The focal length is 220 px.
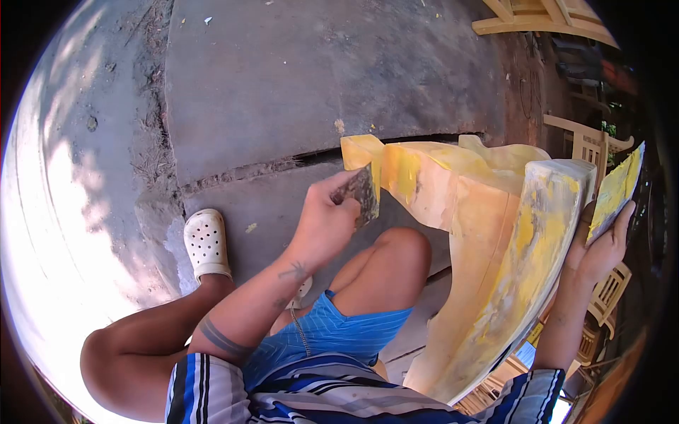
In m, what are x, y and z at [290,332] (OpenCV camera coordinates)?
(-0.089, 0.228, 0.396)

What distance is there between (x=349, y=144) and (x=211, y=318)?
16.44 inches

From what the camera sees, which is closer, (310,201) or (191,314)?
(310,201)

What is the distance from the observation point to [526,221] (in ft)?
0.413

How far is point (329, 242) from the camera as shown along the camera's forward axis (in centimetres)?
21.4

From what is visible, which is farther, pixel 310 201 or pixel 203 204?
pixel 203 204

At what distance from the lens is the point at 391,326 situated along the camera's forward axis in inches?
15.16

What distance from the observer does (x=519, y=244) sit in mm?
135

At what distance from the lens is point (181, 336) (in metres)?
0.259

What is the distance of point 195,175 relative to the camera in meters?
0.408

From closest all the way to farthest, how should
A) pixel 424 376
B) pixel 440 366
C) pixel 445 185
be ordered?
pixel 445 185, pixel 440 366, pixel 424 376

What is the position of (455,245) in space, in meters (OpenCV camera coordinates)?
(0.152, 0.032, 0.241)

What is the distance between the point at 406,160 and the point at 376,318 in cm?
27.9

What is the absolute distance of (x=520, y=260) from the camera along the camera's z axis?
13.4 cm

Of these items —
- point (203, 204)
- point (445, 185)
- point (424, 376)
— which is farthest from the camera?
point (203, 204)

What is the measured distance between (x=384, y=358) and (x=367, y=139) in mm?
1213

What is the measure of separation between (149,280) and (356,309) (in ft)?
2.467

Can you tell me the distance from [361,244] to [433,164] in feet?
1.475

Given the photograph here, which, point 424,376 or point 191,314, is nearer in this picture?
point 191,314

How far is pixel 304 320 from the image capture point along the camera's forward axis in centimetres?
40.4

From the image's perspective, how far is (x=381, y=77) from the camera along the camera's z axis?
0.457m

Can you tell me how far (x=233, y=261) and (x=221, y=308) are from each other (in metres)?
0.326

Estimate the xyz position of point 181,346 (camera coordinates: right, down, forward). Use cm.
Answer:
(-25.0, 20.7, 24.6)
